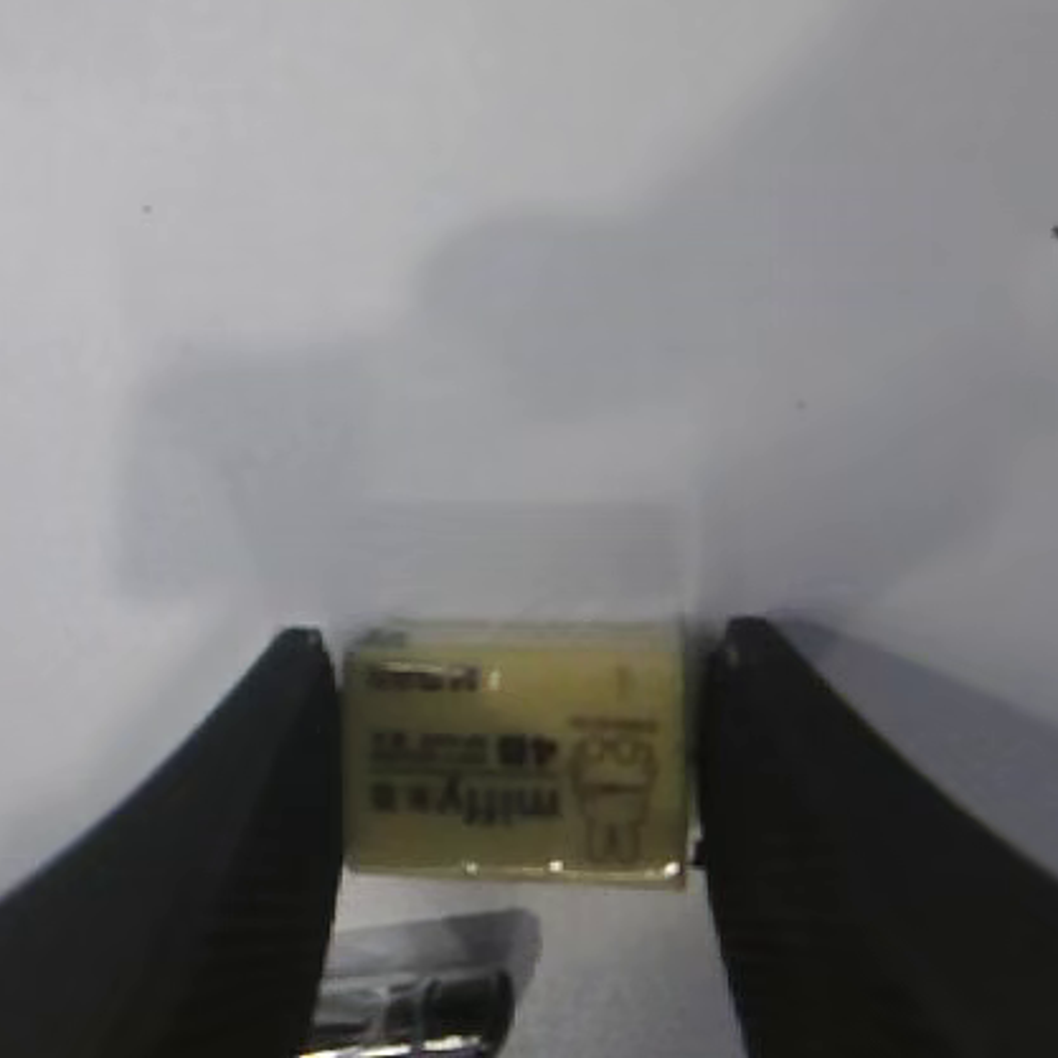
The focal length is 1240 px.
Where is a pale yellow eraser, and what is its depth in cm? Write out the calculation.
Position in the image: (513, 752)
Edge pixels: (517, 625), (517, 876)
Span in the image = 876 - 625 = 251 px
True span ≈ 2.2 cm
Depth = focal length × true span / span in the image = 1240 × 2.2 / 251 = 10.9 cm
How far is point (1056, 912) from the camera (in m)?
0.071
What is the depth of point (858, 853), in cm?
7.8
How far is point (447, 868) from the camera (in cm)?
11.5
